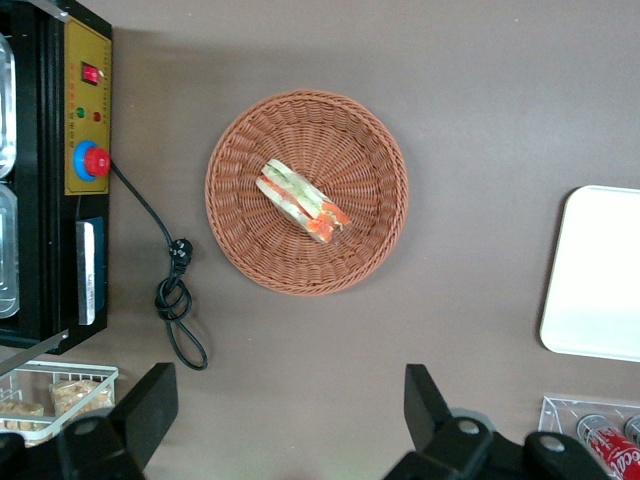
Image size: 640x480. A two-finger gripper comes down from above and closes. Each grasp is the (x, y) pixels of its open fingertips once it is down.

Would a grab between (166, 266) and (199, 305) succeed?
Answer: Yes

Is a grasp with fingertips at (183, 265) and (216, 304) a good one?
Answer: No

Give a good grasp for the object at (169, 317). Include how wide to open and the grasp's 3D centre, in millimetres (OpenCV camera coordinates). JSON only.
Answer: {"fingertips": [[157, 280], [187, 284]], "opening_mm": 52, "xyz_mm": [-249, 62, 641]}

